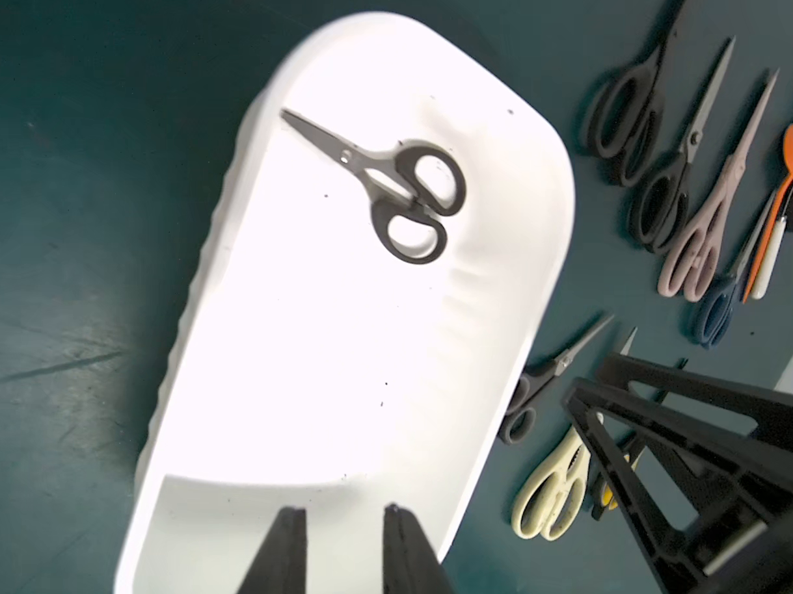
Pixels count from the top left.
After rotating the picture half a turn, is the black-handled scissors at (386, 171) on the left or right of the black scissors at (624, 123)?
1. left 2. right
2
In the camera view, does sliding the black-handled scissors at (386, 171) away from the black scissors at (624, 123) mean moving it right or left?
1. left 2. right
1
